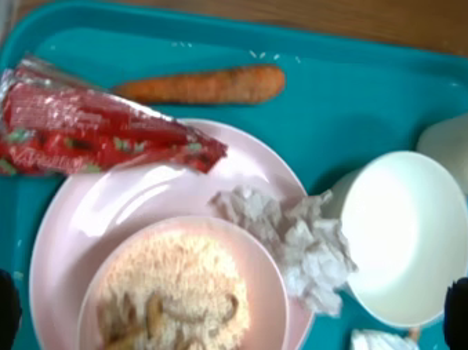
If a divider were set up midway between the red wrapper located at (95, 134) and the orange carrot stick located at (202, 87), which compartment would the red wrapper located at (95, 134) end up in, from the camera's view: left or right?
left

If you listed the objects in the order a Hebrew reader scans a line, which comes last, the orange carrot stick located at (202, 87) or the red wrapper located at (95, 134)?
the red wrapper

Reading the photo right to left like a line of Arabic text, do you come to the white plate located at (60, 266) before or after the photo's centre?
after

